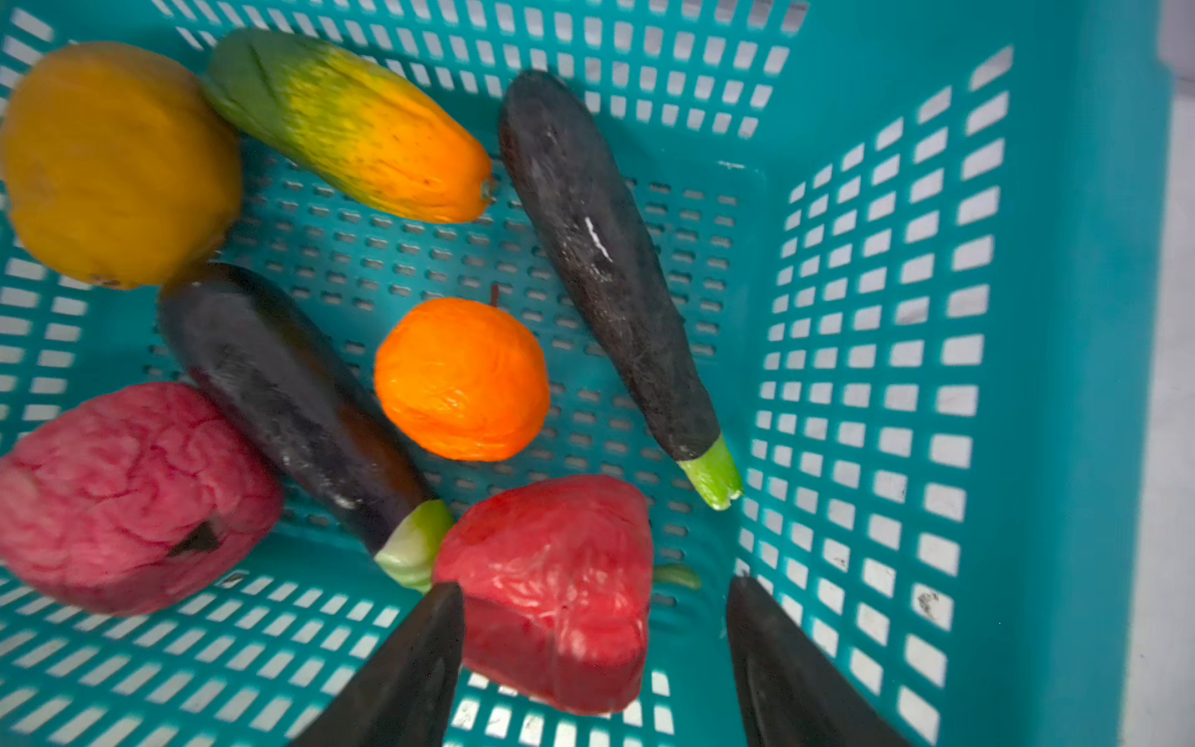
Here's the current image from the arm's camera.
1. In the real world, how wide is the orange near column 458, row 366?
Something like 5.7 centimetres.
2. Which one is farther, camera-wise: the dark eggplant near column 255, row 353 or the teal basket near column 894, row 169?
I think the dark eggplant.
3. In the actual world, the dark eggplant near column 255, row 353 is how far from the orange near column 458, row 366?
Roughly 7.9 centimetres in a straight line.
